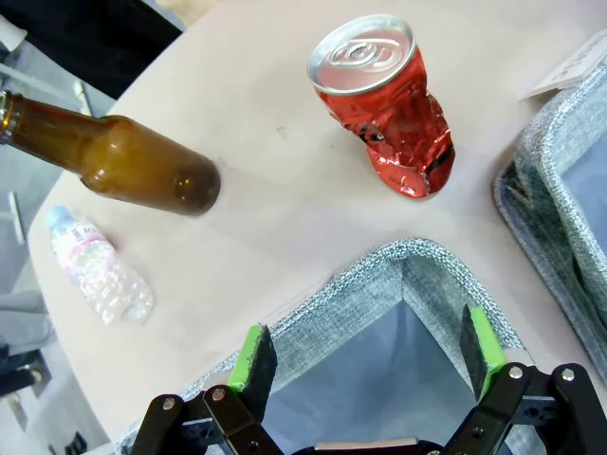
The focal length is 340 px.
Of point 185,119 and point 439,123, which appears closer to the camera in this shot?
point 439,123

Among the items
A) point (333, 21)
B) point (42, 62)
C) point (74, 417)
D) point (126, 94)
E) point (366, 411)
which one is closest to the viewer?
point (366, 411)

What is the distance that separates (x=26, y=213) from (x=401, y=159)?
2.671 meters

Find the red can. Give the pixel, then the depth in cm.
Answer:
[389,119], 14.9 cm

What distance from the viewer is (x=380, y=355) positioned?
22.7 centimetres

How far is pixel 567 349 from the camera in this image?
0.625 ft

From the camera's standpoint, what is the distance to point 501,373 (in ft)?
0.270

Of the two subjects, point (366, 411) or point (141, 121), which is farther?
point (141, 121)

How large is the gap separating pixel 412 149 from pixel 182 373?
0.264 m

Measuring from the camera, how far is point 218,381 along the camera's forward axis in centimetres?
10.3

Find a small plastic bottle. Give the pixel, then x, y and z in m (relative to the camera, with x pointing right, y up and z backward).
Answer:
[100,275], at (-0.187, -0.039, -0.276)

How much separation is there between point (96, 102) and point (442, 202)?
2176 mm

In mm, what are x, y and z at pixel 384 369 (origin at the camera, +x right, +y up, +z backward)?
(57, -96, -226)

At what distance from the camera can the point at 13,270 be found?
1861 millimetres

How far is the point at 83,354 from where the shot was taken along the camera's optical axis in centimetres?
32.8

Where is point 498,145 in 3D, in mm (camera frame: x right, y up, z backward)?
(146, 65, -224)

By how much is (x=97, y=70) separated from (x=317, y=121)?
1047 millimetres

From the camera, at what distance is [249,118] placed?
0.948 ft

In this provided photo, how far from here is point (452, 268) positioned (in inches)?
5.70
